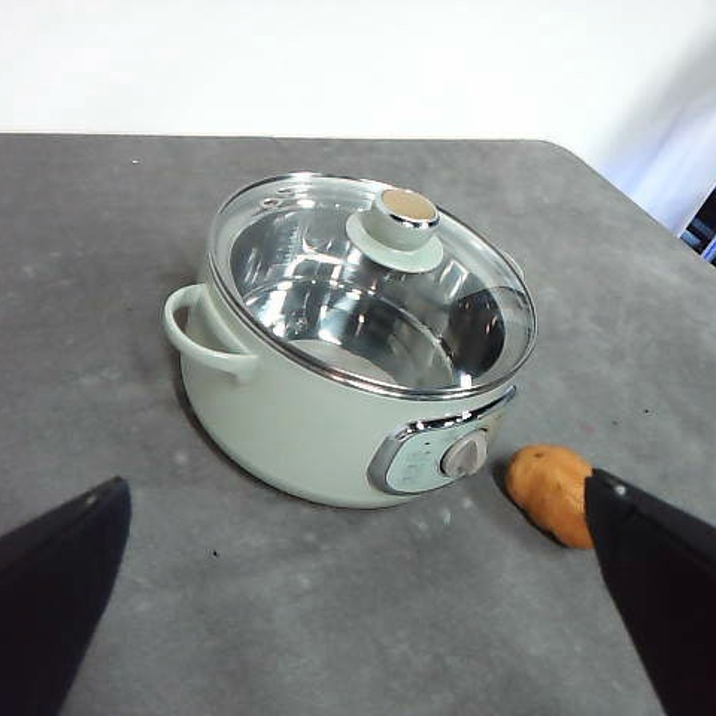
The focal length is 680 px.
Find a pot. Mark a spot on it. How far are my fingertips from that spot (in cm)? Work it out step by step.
Where the fingertips would meet: pixel (358, 495), depth ≈ 13.3 cm
Pot: pixel (355, 339), depth ≈ 58.4 cm
Ahead = object depth − fingertip depth = 58.4 − 13.3 = 45.1 cm
Right of the fingertips ≈ -0.2 cm
Down from the fingertips ≈ -4.4 cm
Distance = √(ahead² + right² + down²) = √(45.1² + (-0.2)² + (-4.4)²) = 45.3 cm
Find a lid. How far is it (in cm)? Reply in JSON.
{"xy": [422, 319], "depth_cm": 56.7}
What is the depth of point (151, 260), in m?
0.632
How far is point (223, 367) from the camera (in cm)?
40.2
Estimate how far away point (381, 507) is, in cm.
50.4
